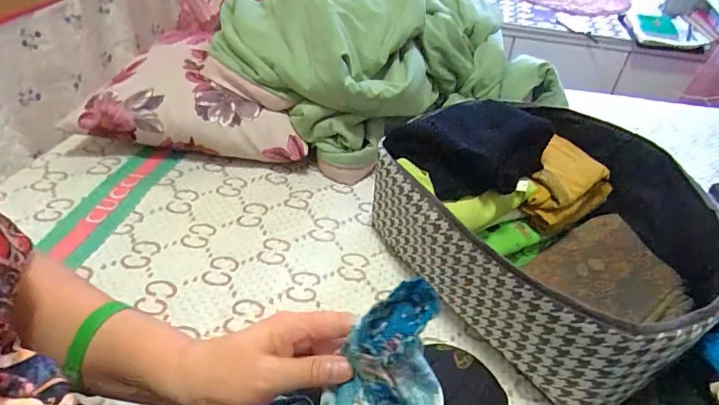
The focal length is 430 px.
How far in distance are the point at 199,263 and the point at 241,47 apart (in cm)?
40.3

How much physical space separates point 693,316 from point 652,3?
210.7 cm

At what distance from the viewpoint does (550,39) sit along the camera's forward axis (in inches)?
63.59

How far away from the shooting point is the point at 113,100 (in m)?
0.762

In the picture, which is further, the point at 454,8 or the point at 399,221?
the point at 454,8

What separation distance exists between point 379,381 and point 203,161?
2.090 feet

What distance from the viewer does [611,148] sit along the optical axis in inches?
25.46

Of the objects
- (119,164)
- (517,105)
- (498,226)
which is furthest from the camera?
(119,164)

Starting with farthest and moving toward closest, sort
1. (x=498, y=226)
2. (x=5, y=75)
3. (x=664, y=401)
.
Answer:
(x=5, y=75) → (x=498, y=226) → (x=664, y=401)

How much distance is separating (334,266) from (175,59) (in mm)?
536

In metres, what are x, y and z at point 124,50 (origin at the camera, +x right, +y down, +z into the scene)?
(-0.728, -0.471, 1.352)

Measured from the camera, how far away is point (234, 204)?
73.2 cm

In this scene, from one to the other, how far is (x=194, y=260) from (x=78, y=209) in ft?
0.771

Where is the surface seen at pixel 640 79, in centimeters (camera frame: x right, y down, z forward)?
(106.2, -46.2, 156.4)

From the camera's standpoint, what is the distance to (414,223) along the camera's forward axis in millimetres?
554

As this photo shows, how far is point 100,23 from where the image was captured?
128.8cm

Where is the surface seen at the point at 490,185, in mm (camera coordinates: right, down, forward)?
(188, -25, 606)

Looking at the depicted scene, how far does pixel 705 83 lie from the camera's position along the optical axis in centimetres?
146.0

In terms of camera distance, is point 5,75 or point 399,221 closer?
point 399,221

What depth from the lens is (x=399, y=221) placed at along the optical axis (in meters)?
0.596

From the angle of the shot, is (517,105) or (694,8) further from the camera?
(694,8)

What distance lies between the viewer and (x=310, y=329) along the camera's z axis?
1.015 ft

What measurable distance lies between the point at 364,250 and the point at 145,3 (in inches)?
49.63
